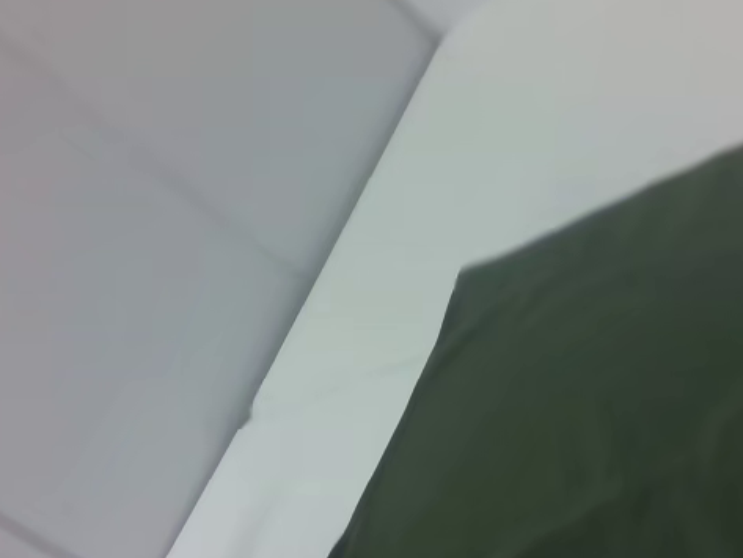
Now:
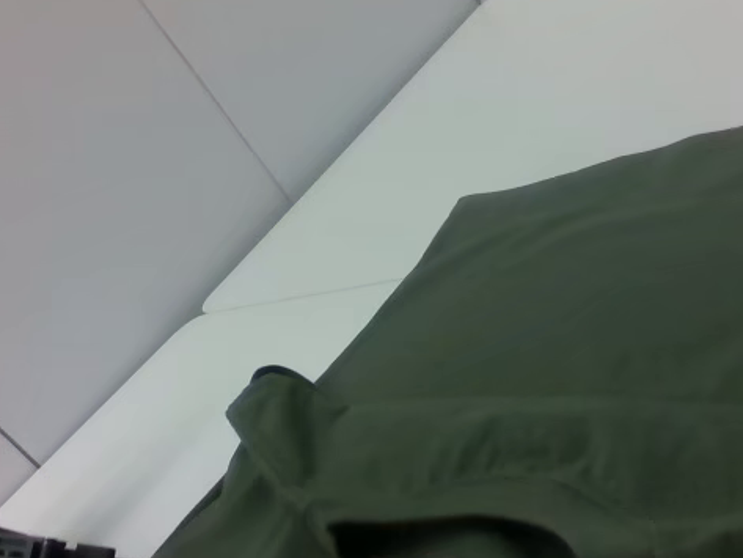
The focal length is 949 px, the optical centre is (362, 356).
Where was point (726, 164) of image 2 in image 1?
[690, 210]
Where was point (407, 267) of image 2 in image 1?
[429, 344]
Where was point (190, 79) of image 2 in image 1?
[190, 200]
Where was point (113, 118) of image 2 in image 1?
[131, 257]
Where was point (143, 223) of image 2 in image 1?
[181, 344]
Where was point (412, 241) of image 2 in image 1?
[428, 315]
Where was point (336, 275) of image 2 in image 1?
[367, 359]
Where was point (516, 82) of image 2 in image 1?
[487, 132]
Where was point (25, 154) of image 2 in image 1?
[62, 314]
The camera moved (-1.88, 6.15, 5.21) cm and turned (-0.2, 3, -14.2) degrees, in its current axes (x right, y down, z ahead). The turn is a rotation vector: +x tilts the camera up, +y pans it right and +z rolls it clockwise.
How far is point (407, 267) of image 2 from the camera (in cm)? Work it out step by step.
Match in image 1: (429, 344)
Lens distortion: small
Corrected for the turn = (429, 344) rotated by (0.2, -3, 14.2) degrees = (381, 351)
Disparity in y = 351 - 267 = 84 px
Pixels from centre = 351 - 356 = -5 px
Depth = (focal length × move down - pixels from centre × move ahead) / disparity = (949 × 6.15 - (-5) × 5.21) / 84 = (5836.35 - (-26.05)) / 84 = 5862.4 / 84 = 69.8 cm
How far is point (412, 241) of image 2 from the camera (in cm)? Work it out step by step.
Match in image 1: (428, 315)
Lens distortion: small
Corrected for the turn = (428, 315) rotated by (0.2, -3, 14.2) degrees = (387, 323)
Disparity in y = 323 - 241 = 82 px
Pixels from centre = 323 - 356 = -33 px
Depth = (focal length × move down - pixels from centre × move ahead) / disparity = (949 × 6.15 - (-33) × 5.21) / 82 = (5836.35 - (-171.93)) / 82 = 6008.28 / 82 = 73.3 cm
